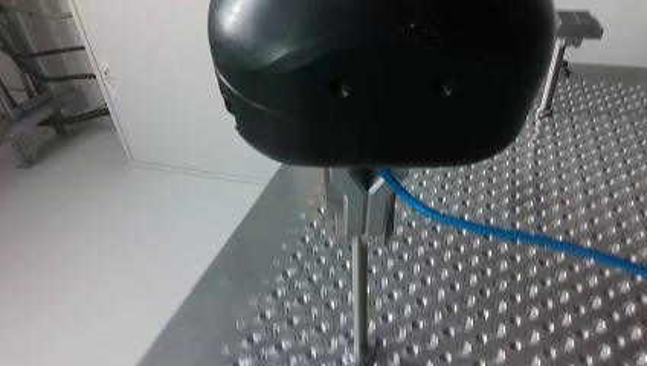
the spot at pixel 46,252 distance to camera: 143.7 cm
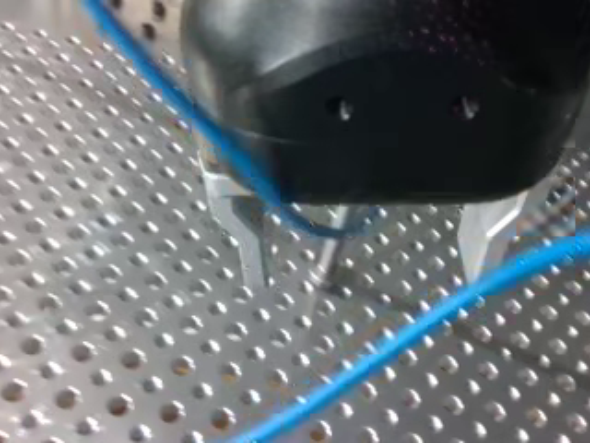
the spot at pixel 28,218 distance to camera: 27.3 cm
